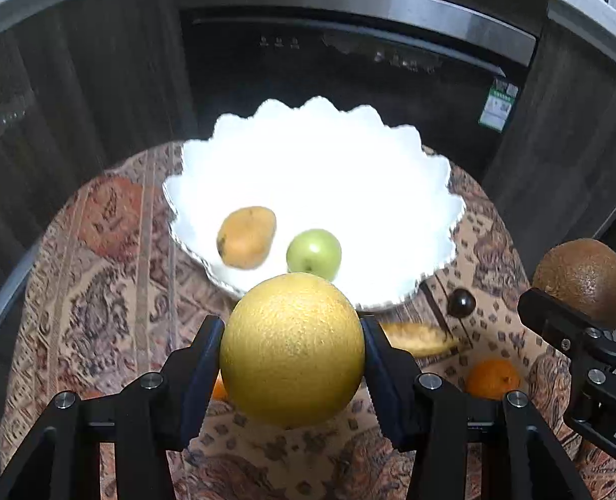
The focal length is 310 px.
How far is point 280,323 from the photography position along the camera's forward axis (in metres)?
0.095

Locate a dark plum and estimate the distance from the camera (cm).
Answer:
(463,303), 25.8 cm

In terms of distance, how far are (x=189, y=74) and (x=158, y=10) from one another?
6.16 inches

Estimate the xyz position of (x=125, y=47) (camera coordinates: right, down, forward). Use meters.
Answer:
(-0.308, -0.349, 0.376)

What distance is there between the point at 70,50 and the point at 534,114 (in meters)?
0.713

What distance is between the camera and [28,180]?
30.1 centimetres

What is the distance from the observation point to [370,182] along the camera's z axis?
351 millimetres

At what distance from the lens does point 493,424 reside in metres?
0.063

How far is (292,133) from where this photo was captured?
0.361 meters

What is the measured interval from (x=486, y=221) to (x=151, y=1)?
656mm

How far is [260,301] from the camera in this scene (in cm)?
10.2

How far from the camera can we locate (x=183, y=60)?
486 millimetres

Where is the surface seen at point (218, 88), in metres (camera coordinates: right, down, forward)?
(-0.171, -0.314, 0.524)

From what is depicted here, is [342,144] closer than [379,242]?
No

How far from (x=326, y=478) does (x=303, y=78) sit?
537 millimetres

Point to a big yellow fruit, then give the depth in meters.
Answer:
[292, 350], 0.090 meters

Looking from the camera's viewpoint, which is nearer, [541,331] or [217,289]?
[541,331]

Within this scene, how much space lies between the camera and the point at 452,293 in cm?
27.0

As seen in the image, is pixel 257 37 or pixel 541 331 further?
pixel 257 37
